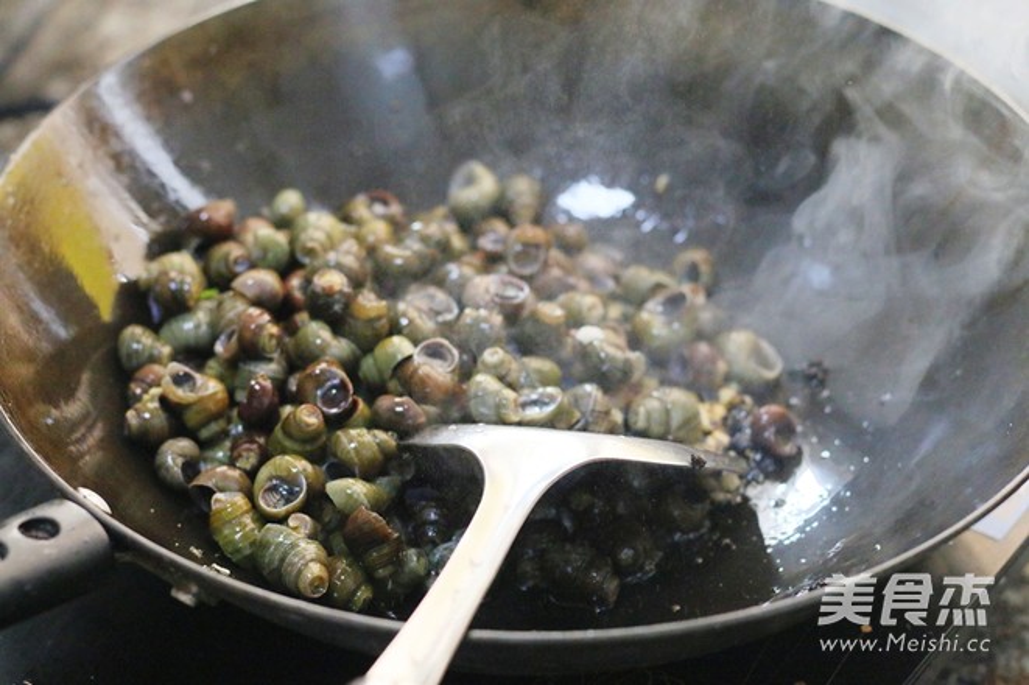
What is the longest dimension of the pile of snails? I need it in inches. 8.1 inches.
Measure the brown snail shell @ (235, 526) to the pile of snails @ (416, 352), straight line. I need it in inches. 3.1 inches.
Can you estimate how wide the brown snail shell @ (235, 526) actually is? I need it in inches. 0.6 inches.
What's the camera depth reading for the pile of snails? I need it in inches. 17.3 inches.
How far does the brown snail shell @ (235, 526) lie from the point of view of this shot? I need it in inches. 15.6 inches.
